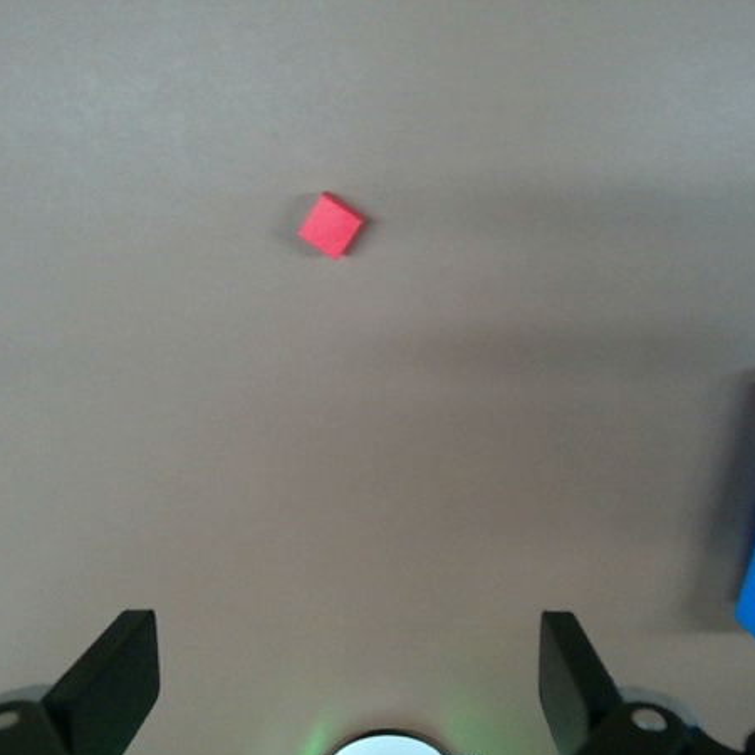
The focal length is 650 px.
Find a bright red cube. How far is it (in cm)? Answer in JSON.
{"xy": [331, 225], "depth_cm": 47.9}
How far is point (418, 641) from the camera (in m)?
0.66
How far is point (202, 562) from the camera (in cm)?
62.3
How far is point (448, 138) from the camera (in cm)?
48.6
